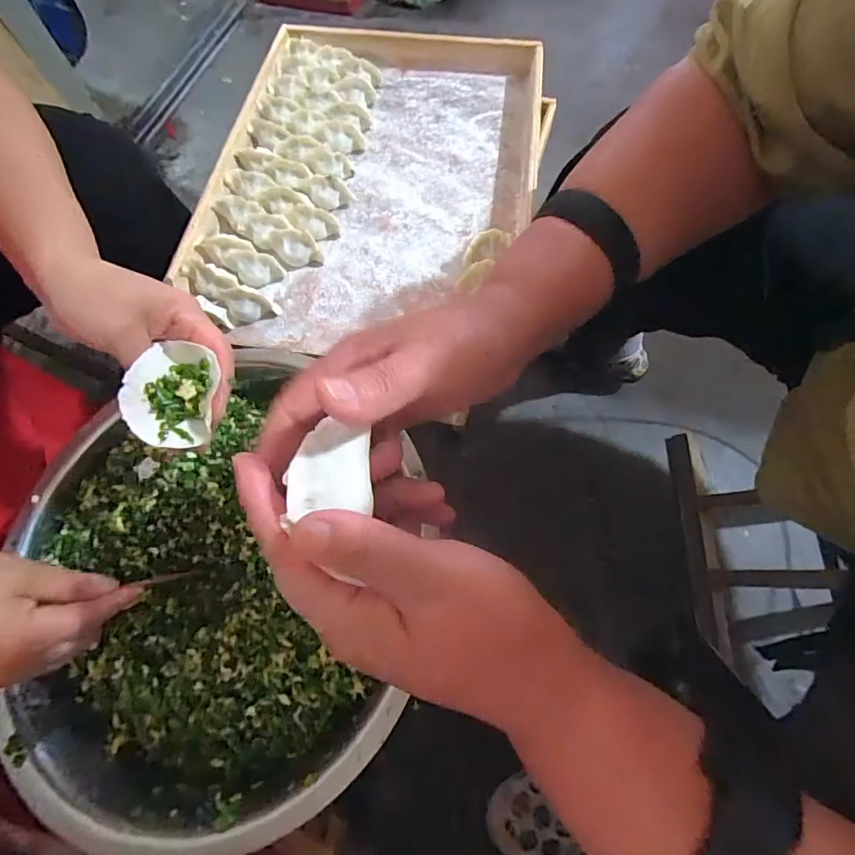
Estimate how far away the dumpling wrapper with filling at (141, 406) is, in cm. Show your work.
Edges: (168, 340), (169, 449)
Physical size ~ 7.4 cm
Size in pixels = sqrt((169 - 168)**2 + (449 - 340)**2) = 109 px
Focal length ~ 480 px
Distance = focal length * physical size / size in pixels = 480 * 7.4 / 109 = 32.6 cm
